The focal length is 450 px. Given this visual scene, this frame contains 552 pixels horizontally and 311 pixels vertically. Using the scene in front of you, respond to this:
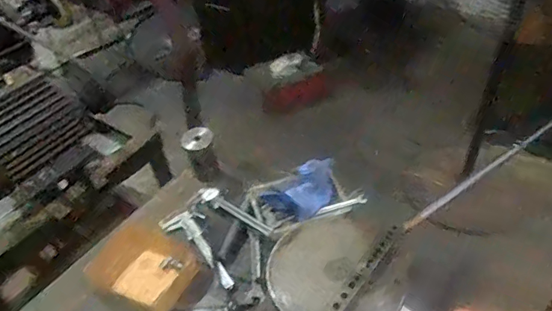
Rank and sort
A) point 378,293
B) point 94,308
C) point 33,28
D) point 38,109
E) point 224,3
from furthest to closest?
point 224,3, point 33,28, point 38,109, point 94,308, point 378,293

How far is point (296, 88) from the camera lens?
2235 millimetres

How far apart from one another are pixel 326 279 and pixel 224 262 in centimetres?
27.0

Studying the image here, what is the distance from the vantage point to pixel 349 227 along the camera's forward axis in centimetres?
68.2

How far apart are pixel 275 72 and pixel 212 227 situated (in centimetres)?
155.1

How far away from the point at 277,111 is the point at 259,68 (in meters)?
0.254

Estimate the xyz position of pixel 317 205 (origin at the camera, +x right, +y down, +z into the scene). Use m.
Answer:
(0.079, 0.095, 0.840)

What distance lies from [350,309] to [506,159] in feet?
1.462

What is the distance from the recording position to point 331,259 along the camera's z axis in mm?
625

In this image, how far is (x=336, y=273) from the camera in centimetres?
60.7

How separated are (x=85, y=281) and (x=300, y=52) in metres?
1.674

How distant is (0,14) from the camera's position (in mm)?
1085

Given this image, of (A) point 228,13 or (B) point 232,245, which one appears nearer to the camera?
(B) point 232,245

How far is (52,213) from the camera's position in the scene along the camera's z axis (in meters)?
0.934

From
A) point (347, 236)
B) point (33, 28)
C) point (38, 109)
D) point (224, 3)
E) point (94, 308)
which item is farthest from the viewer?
point (224, 3)

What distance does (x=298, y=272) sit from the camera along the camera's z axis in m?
0.613

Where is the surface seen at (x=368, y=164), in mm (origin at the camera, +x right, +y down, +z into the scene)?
(448, 42, 2147)

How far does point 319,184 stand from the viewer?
0.837 m

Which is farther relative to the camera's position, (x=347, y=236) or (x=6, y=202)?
(x=6, y=202)

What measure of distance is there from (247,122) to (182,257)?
1.694 m

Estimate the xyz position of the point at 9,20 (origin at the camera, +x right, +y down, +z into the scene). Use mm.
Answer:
(-645, -326, 1086)

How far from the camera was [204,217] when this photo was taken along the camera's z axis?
876 mm

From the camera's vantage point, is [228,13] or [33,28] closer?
[33,28]
